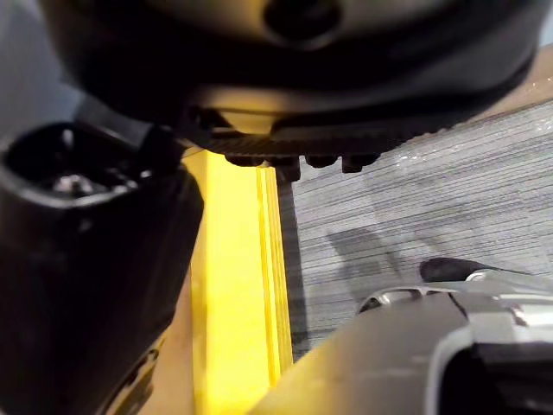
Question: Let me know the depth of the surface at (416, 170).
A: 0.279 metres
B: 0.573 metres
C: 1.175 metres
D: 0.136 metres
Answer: B

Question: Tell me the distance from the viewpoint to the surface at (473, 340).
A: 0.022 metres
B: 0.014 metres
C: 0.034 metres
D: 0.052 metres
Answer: D

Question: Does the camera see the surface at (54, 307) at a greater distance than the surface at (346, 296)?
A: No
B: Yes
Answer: A

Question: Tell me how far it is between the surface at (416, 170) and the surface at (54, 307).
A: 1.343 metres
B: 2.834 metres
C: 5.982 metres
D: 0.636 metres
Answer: D

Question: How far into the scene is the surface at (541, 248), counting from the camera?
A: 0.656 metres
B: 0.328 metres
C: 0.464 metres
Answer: C

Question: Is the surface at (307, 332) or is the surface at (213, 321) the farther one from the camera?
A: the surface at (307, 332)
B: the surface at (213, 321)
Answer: A

